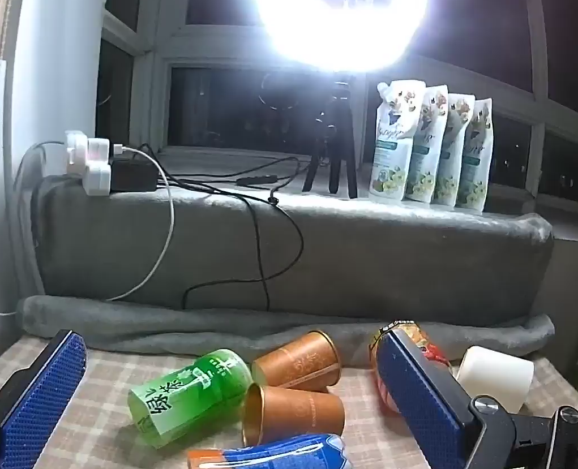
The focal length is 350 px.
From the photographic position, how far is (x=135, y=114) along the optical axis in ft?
3.23

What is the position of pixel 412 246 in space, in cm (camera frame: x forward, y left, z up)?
(44.3, -16.4, -1.6)

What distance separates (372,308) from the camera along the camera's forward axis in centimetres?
46.2

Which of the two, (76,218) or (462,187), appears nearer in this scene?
(76,218)

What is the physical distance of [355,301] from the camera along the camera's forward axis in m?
0.46

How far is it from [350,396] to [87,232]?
38.6cm

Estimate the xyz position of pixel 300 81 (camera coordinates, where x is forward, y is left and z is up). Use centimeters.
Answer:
(109.0, -5.3, 51.0)

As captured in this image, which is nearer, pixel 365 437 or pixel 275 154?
pixel 365 437

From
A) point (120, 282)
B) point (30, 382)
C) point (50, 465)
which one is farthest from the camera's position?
point (120, 282)

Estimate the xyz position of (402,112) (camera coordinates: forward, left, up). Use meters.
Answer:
(0.573, -0.209, 0.214)

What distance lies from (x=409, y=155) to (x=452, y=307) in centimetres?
26.4

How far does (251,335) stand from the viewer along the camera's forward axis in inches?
16.45

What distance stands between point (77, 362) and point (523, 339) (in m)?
0.57

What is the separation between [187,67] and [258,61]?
0.798ft

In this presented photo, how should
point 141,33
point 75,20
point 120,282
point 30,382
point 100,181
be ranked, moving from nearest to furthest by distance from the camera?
point 30,382 → point 100,181 → point 120,282 → point 75,20 → point 141,33

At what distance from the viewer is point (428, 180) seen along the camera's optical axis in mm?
602

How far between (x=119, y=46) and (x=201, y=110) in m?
0.38

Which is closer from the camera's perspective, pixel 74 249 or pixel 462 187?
pixel 74 249

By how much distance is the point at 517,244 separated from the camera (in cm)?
46.1

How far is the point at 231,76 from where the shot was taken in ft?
3.51

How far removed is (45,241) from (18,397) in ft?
1.40

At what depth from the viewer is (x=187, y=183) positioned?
1.440 feet

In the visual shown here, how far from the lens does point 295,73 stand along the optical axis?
107.9 centimetres
